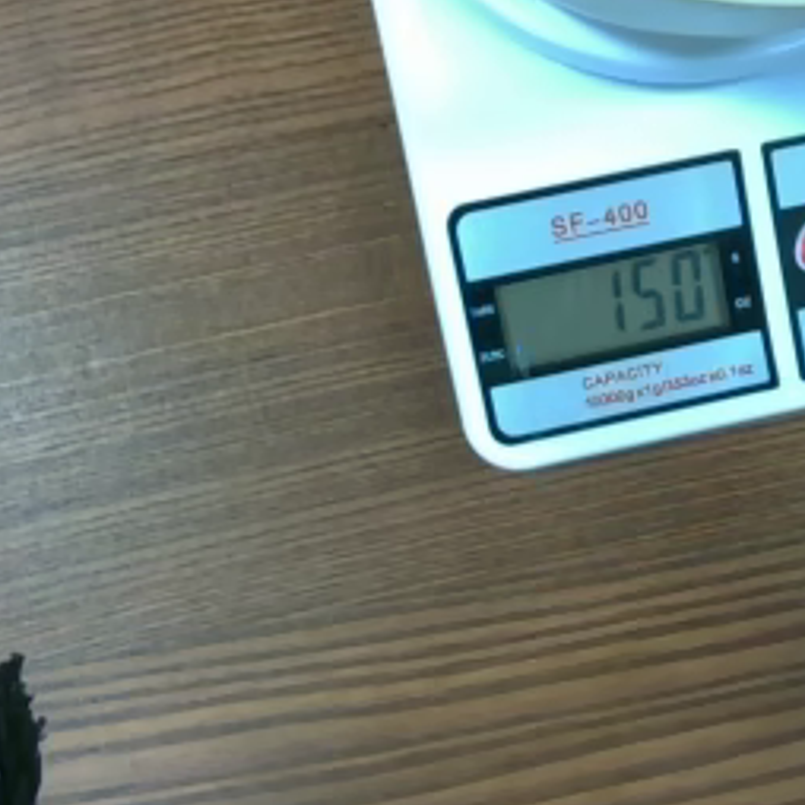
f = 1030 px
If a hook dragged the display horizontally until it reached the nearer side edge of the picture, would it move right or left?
right

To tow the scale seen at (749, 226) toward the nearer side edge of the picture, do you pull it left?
no

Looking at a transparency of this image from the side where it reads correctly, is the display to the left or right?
right

